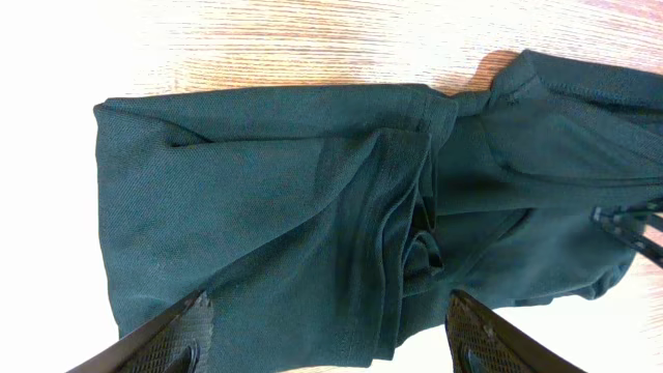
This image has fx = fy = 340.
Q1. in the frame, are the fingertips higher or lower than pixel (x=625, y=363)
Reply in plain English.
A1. The fingertips are higher in the frame.

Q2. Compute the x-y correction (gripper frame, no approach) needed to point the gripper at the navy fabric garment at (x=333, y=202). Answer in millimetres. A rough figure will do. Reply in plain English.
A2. Move 1 millimetre to the right and 20 millimetres down.

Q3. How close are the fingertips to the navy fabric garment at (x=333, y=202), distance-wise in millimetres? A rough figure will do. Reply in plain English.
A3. Roughly 100 millimetres.

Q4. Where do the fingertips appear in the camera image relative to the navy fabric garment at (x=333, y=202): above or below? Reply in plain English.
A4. The fingertips appear below the navy fabric garment at (x=333, y=202) in the camera image.

